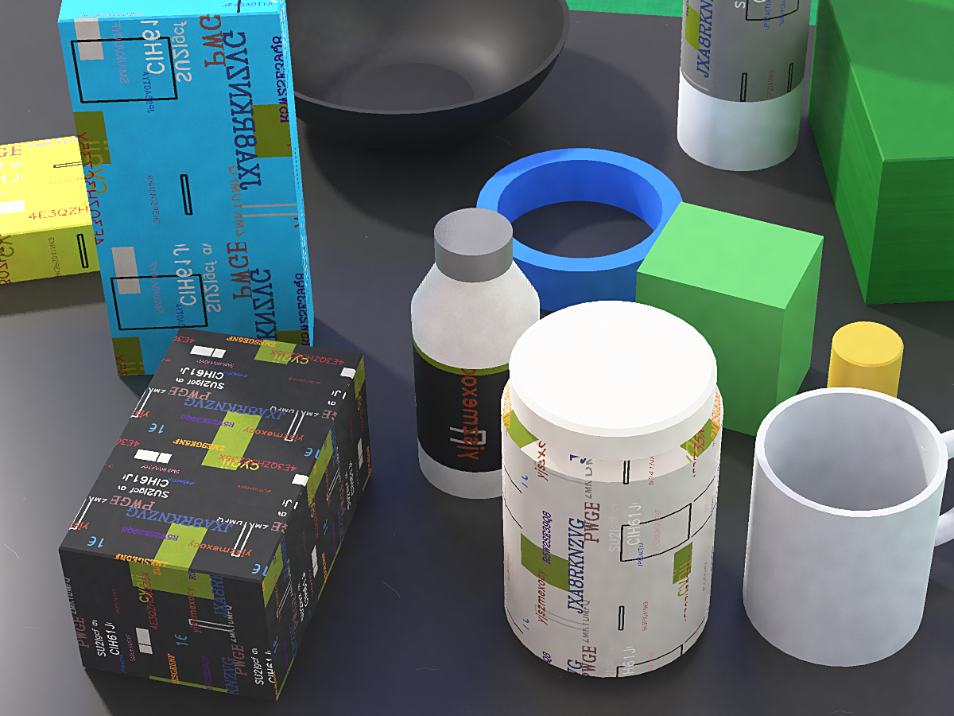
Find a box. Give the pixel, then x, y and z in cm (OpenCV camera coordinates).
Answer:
[190, 169], at (-11.6, -7.6, 86.4)

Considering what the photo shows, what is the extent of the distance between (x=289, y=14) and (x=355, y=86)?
0.050 m

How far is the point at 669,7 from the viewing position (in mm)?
2389

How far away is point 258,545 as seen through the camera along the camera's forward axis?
2.502 ft

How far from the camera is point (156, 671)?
2.611 feet

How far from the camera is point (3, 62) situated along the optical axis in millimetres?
1130

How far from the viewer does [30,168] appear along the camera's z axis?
1.006m

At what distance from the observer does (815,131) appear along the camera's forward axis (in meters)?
1.057

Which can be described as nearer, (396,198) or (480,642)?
(480,642)

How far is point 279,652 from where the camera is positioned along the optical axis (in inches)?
30.88

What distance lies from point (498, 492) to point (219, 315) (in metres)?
0.146

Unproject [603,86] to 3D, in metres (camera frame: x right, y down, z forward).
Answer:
(0.065, -0.140, 1.100)

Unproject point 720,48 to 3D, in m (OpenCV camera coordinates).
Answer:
(0.114, -0.145, 1.000)

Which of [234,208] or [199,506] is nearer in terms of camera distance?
[199,506]

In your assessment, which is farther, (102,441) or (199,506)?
(102,441)

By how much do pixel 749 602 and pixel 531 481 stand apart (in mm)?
122

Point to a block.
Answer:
(739, 302)

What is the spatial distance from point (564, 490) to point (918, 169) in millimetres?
271

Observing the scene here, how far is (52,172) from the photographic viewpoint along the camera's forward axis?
100.4cm
